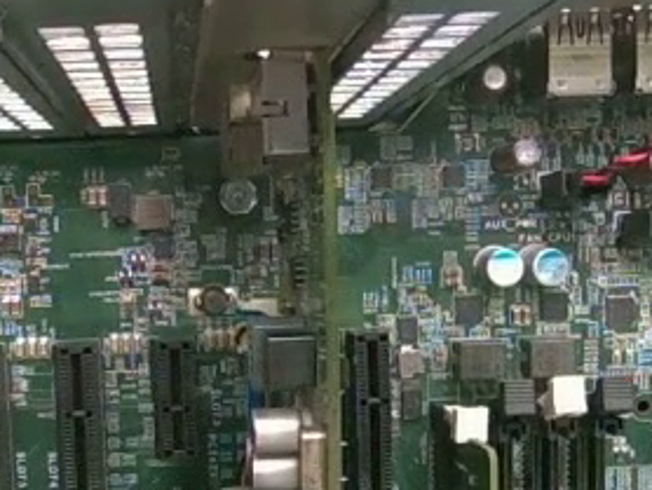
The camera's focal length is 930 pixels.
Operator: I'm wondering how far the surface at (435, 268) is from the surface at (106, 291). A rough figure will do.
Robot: 71 millimetres
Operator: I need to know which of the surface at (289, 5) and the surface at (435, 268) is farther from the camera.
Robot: The surface at (435, 268)
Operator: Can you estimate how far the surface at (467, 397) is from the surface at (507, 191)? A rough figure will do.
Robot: 46 millimetres
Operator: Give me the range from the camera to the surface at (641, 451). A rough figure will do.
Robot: 212 millimetres
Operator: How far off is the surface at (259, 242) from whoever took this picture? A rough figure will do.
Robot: 200 millimetres
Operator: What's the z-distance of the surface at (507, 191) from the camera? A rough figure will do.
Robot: 208 millimetres
